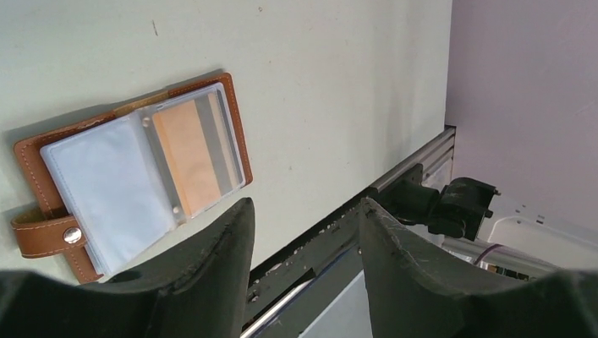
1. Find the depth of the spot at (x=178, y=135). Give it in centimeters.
About 27.0 centimeters.
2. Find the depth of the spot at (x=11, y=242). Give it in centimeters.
About 21.2 centimeters.
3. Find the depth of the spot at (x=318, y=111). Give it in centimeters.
About 41.5 centimeters.
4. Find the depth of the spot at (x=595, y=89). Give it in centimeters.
About 63.2 centimeters.
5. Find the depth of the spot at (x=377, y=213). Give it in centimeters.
About 12.0 centimeters.
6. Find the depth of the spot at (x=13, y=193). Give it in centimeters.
About 20.8 centimeters.
